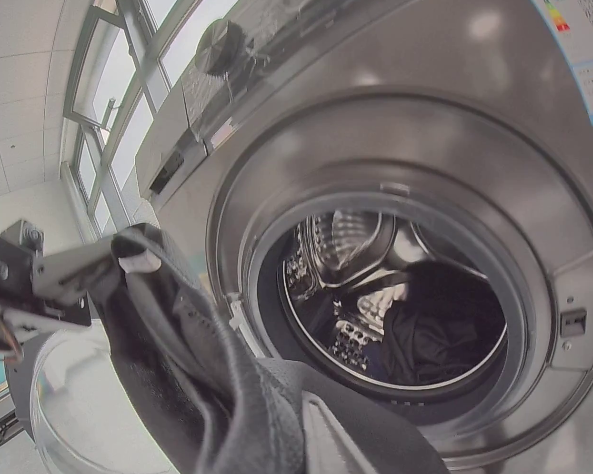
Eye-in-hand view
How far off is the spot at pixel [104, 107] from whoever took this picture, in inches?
71.0 inches
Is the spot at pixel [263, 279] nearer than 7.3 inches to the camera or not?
No
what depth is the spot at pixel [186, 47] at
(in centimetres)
115.3 centimetres
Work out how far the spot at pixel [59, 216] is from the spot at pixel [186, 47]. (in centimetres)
273.5 centimetres
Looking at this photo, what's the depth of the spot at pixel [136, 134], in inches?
65.2 inches
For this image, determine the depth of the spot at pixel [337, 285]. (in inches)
23.2 inches
